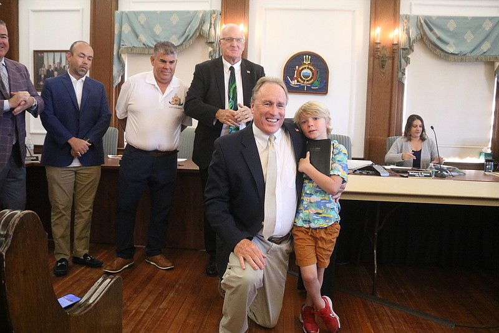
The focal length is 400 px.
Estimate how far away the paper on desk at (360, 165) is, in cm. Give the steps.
Endpoints: (347, 163), (373, 163)
Physical size ~ 22.0 cm
Apparent size = 373 - 347 = 26 px
Distance from the camera = focal length * physical size / apparent size = 400 * 22.0 / 26 = 338.5 cm
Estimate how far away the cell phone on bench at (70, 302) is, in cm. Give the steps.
Endpoints: (60, 306), (79, 297)
Physical size ~ 5.7 cm
Apparent size = sqrt((79 - 60)**2 + (306 - 297)**2) = 21 px
Distance from the camera = focal length * physical size / apparent size = 400 * 5.7 / 21 = 108.6 cm
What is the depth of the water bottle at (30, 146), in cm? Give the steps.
Endpoints: (28, 136), (31, 155)
Physical size ~ 17.2 cm
Apparent size = sqrt((31 - 28)**2 + (155 - 136)**2) = 19 px
Distance from the camera = focal length * physical size / apparent size = 400 * 17.2 / 19 = 362.1 cm
